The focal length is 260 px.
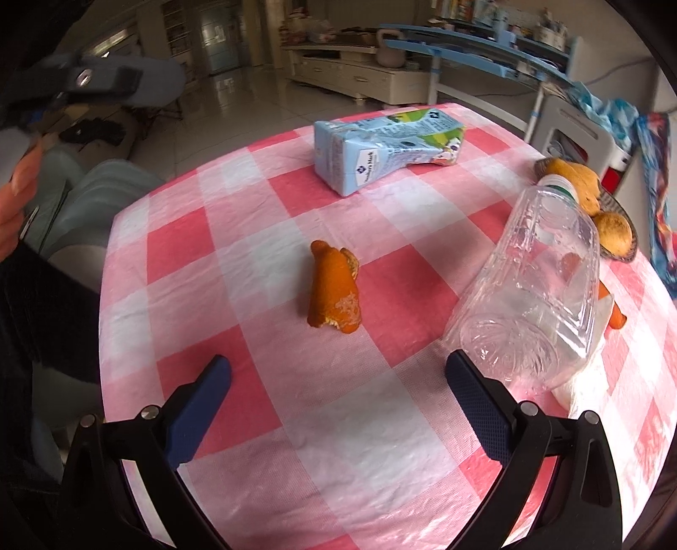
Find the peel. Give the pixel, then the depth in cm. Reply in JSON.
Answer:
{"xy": [334, 292], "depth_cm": 11.2}

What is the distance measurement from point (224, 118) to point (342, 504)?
2061mm

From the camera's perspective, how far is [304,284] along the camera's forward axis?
13.6 cm

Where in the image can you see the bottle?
(537,288)

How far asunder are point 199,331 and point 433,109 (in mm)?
246

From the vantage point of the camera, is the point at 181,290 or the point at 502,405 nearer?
the point at 502,405

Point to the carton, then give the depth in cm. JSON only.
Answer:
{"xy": [381, 147], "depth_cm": 14.0}

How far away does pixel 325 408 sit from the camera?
0.332 ft

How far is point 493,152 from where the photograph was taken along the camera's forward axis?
0.218m

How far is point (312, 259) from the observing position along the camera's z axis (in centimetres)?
14.5

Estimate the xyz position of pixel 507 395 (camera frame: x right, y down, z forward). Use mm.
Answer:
(58, 38, 70)

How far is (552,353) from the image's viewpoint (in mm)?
65

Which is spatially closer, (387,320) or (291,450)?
(291,450)

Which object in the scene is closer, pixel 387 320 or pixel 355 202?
pixel 387 320

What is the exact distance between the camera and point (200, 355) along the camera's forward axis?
11.4cm

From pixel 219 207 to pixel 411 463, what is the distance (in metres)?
0.198

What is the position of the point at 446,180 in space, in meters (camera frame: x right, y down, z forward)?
(0.087, -0.085, 0.187)

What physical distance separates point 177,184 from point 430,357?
0.809ft

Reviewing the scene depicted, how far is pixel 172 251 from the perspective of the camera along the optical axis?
5.97 inches

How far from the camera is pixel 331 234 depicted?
0.507 feet
